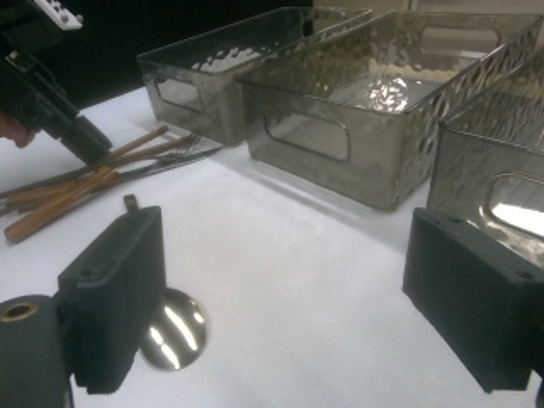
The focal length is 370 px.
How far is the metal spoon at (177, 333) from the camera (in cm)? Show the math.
Real size ≈ 4.3 cm
Endpoints: (161, 370), (193, 300)
Size in pixels = √((193 − 161)² + (370 − 300)²) = 77 px
Depth = focal length × real size / size in pixels = 370 × 4.3 / 77 = 20.7 cm
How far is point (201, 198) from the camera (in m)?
0.31
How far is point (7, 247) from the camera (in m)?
0.29
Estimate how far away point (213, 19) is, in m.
1.19
